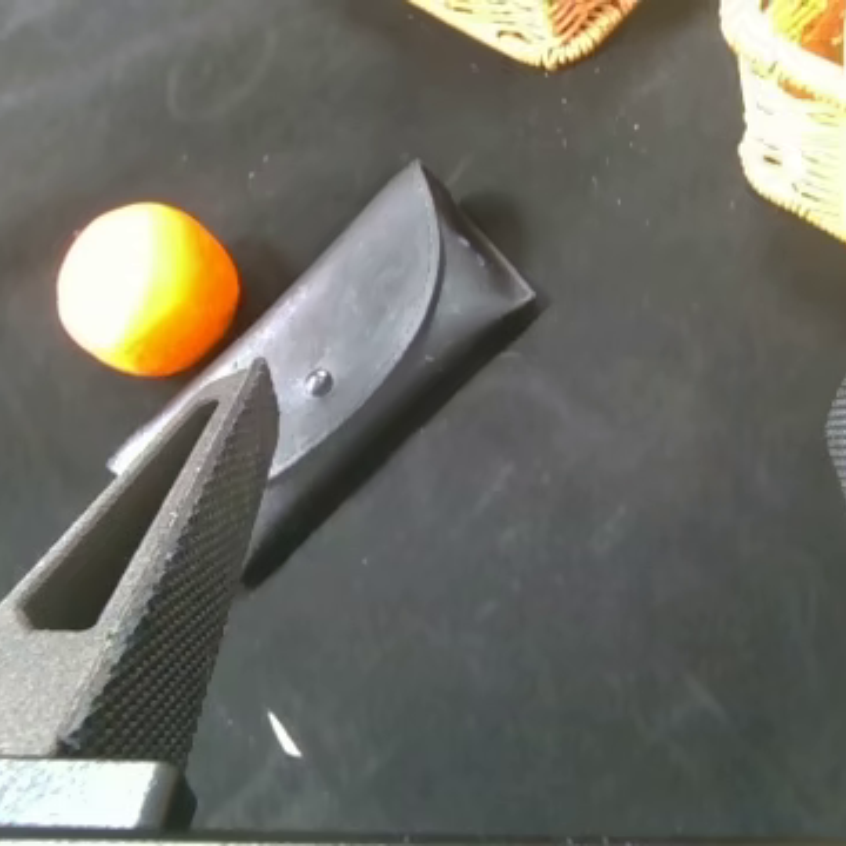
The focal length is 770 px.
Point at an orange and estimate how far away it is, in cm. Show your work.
Position in the image: (149, 278)
Endpoints: (87, 349), (205, 231)
Apparent size = sqrt((205 - 87)**2 + (349 - 231)**2) = 167 px
True size ~ 7.0 cm
Distance = focal length * true size / apparent size = 770 * 7.0 / 167 = 32.3 cm
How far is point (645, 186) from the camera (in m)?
0.29
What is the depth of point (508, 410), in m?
0.28
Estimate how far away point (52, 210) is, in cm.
44.1
